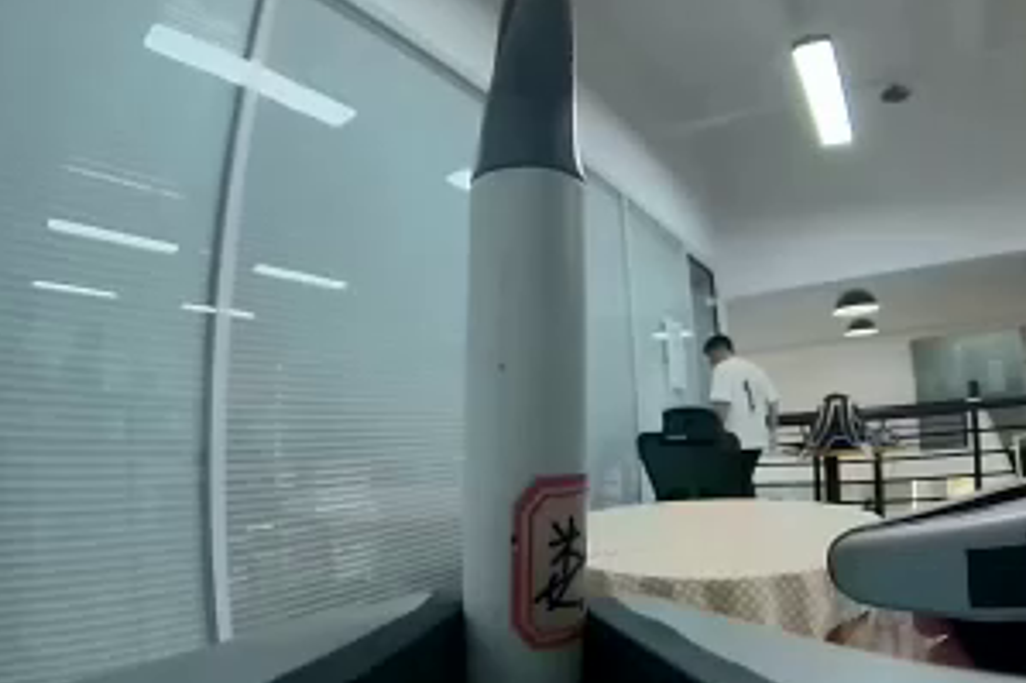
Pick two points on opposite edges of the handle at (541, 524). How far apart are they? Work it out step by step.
Physical size ≈ 2.2 cm
Endpoints: (465, 523), (586, 525)
Size in the image = √((586 − 465)² + (525 − 523)²) = 121 px
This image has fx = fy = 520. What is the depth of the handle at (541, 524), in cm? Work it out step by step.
Distance = focal length × physical size / size in the image = 520 × 2.2 / 121 = 9.5 cm
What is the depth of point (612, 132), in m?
2.861
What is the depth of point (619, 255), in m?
2.737
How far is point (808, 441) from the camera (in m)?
3.350
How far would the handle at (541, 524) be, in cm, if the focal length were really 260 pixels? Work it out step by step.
Distance = focal length × physical size / size in the image = 260 × 2.2 / 121 = 4.7 cm
